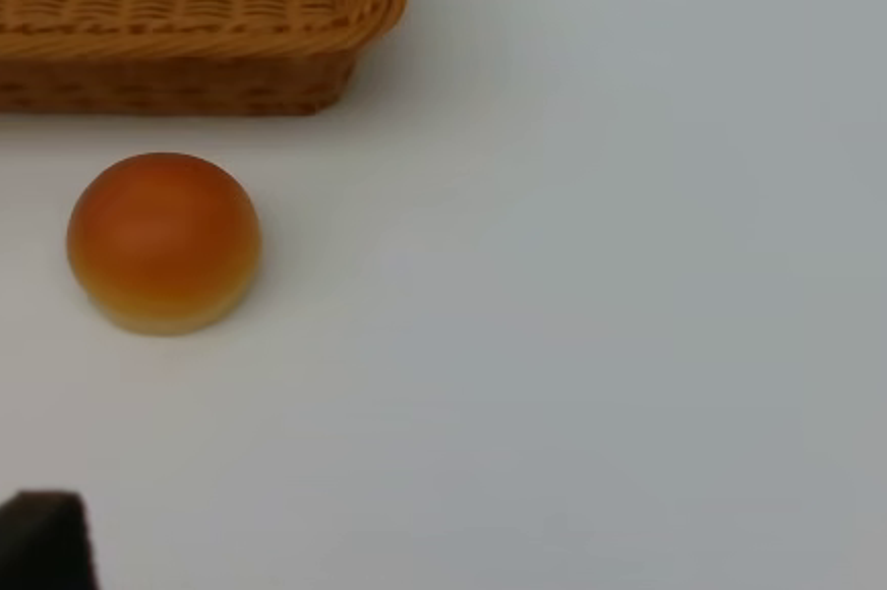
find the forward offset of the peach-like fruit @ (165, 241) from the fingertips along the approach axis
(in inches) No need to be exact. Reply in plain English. Roughly 11 inches.
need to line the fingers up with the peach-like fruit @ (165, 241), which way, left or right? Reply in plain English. Left, I think.
